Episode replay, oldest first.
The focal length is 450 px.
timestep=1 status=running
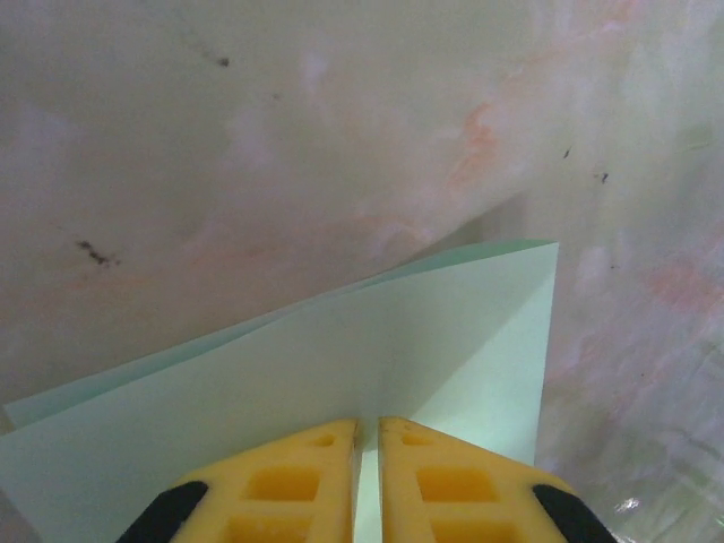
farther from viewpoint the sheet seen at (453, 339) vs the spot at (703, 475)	spot at (703, 475)
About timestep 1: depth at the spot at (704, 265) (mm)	150
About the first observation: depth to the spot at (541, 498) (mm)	60
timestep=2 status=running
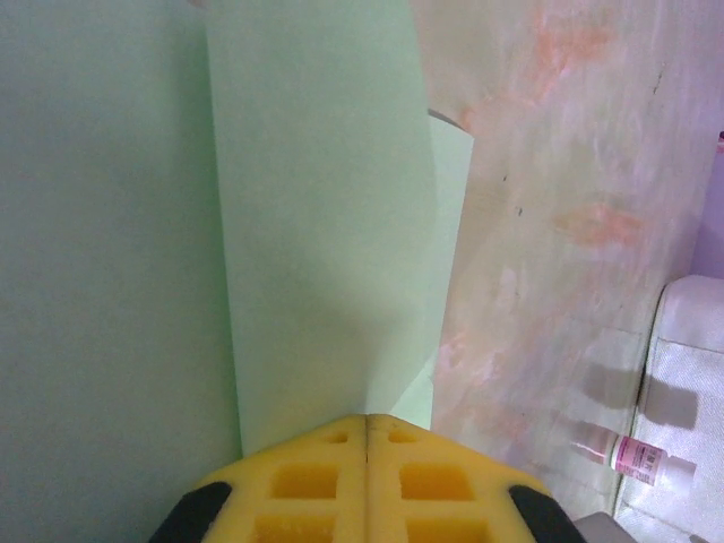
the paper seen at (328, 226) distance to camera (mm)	81
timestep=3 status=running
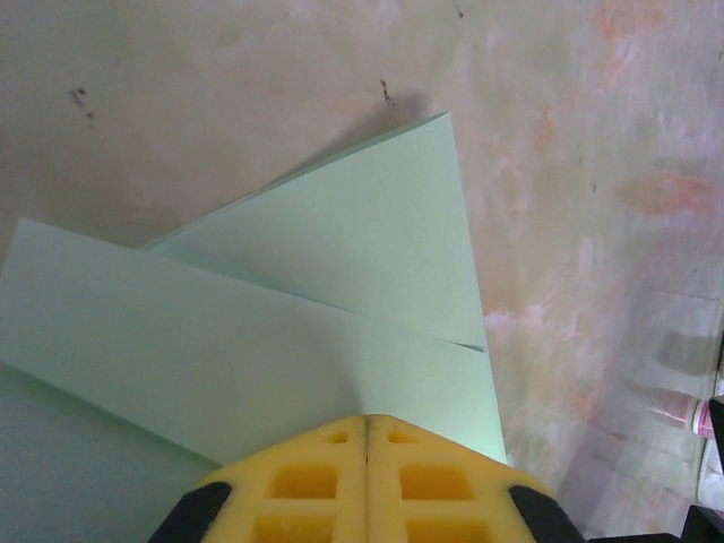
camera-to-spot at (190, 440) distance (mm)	70
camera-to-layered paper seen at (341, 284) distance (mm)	85
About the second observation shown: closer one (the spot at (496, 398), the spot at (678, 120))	spot at (496, 398)
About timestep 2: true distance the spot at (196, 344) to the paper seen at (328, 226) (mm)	31
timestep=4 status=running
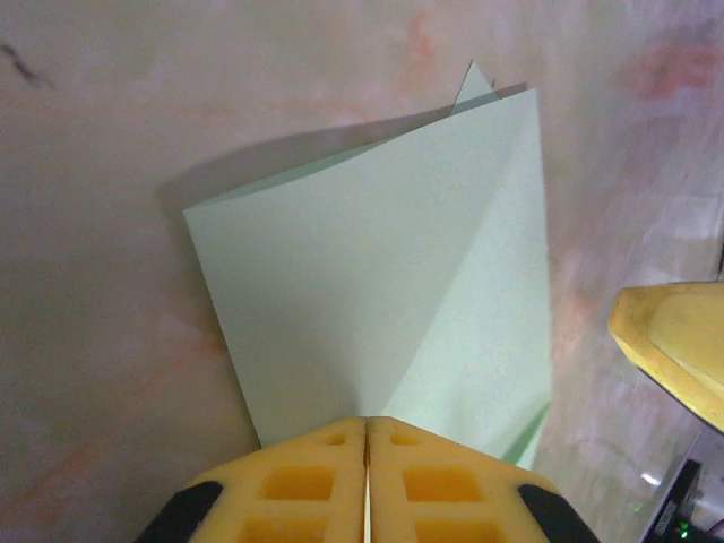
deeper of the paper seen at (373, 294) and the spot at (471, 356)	spot at (471, 356)
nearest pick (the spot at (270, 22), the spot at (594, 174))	spot at (270, 22)
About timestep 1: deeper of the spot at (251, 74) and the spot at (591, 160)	spot at (591, 160)
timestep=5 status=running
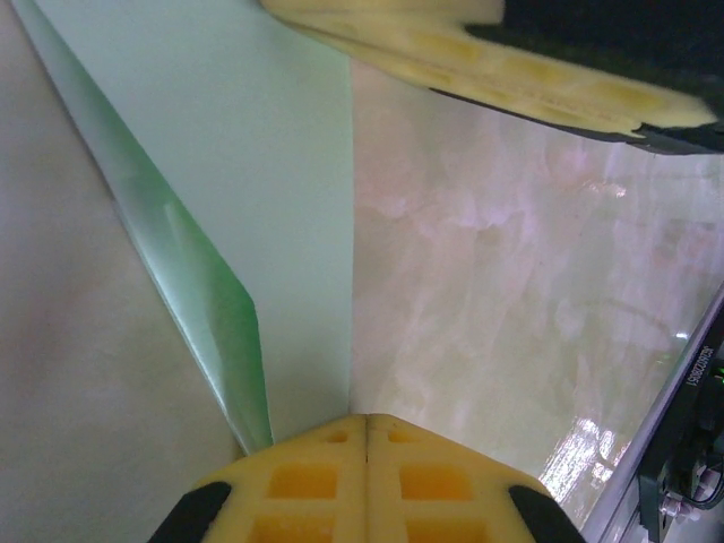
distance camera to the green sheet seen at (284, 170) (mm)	75
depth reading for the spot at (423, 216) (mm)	100
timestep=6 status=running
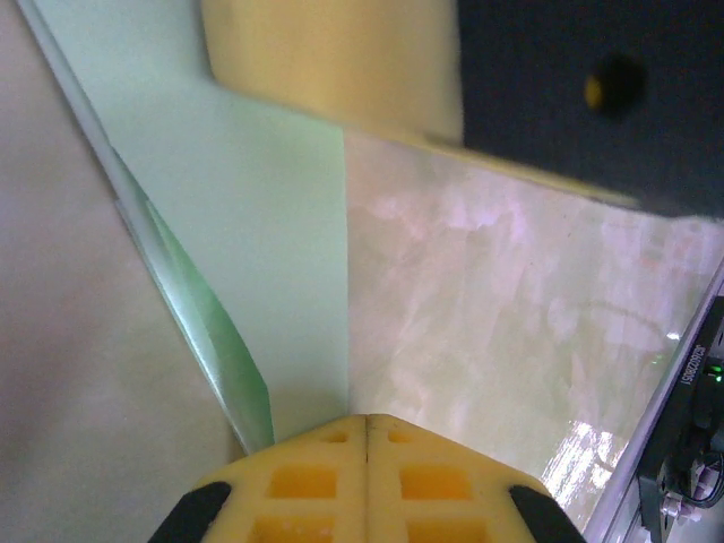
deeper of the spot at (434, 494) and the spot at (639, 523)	spot at (639, 523)
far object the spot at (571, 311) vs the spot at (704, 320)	spot at (704, 320)
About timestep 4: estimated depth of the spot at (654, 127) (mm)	190
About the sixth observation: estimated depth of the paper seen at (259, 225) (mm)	75
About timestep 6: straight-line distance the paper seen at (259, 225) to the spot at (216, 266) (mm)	10
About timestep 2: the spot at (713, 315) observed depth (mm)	362
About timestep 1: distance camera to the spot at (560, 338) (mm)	120
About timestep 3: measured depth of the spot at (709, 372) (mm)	372
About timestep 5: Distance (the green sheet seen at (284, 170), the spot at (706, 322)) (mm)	365
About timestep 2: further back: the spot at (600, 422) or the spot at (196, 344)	spot at (600, 422)
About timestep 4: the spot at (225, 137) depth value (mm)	64
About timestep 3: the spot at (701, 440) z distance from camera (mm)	398
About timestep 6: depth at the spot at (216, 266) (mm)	71
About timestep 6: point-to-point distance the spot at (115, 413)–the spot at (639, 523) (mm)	323
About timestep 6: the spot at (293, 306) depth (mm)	82
